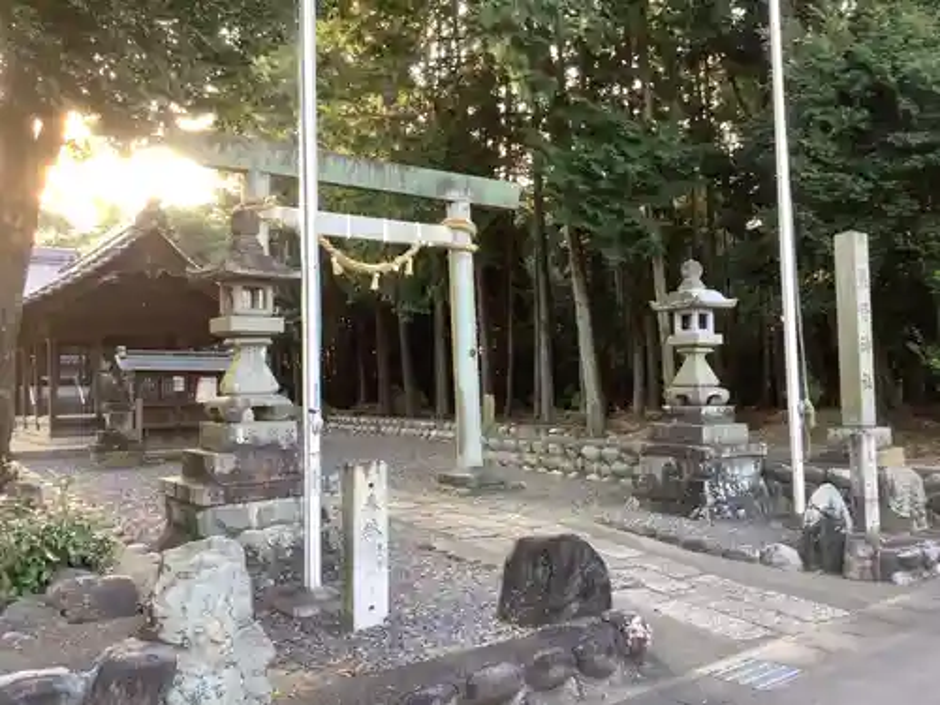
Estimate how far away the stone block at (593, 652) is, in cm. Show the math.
Opposite edges: (596, 626), (596, 679)
Actual size ~ 26.0 cm
Size in pixels = 679 - 626 = 53 px
Focal length ~ 840 px
Depth = focal length * actual size / size in pixels = 840 * 26.0 / 53 = 412.1 cm
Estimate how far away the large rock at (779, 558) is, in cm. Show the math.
Opposite edges: (760, 552), (802, 562)
Actual size ~ 33.9 cm
Size in pixels = sqrt((802 - 760)**2 + (562 - 552)**2) = 43 px
Depth = focal length * actual size / size in pixels = 840 * 33.9 / 43 = 662.2 cm
